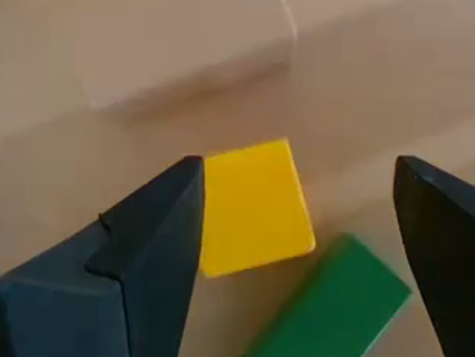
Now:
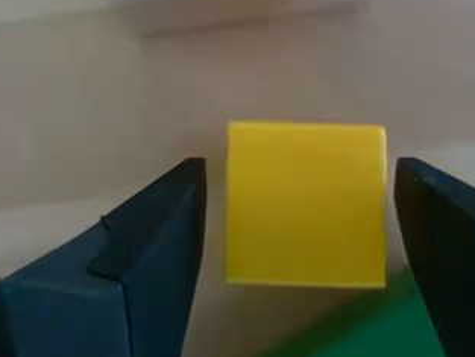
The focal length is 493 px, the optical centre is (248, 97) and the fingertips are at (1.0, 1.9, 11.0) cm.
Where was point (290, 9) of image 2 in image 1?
[233, 80]
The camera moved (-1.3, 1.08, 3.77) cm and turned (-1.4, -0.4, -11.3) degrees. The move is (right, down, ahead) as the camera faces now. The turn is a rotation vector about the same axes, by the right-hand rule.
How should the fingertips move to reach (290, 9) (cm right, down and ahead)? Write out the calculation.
Match in image 1: (233, 80)
Lens distortion: small
With the camera's turn undone = (233, 80) rotated by (1.4, 0.4, 11.3) degrees = (241, 66)
Shift in y = 66 - 9 = 57 px
Pixels from centre = 66 - 97 = -31 px
Depth = (focal length * move down - pixels from centre * move ahead) / shift = (493 * 1.08 - (-31) * 3.77) / 57 = (532.44 - (-116.87)) / 57 = 649.31 / 57 = 11.4 cm
Right of the camera = (x - centre x) * depth / focal length = (290 - 248) * 11.4 / 493 = 1.0 cm
Down from the camera = (y - centre y) * depth / focal length = (9 - 97) * 11.4 / 493 = -2.0 cm
Offset = (right, down, depth) - fingertips = (1.0, -2.0, 11.4) - (1.0, 1.9, 11.0) = (0.0, -3.9, 0.4) cm
Between the fingers? no
